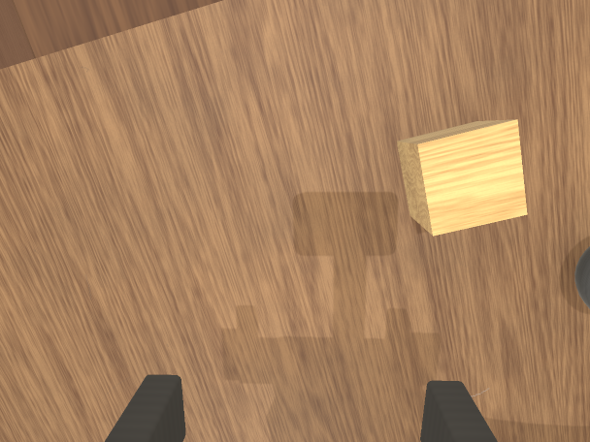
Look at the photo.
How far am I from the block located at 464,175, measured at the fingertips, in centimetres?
10.0 centimetres.
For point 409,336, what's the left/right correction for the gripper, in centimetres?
5.5 centimetres right.
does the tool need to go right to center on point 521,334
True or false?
True.
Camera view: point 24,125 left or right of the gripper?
Left.
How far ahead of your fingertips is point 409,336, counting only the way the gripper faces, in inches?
3.7 inches.
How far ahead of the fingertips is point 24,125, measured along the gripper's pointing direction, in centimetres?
9.8 centimetres.
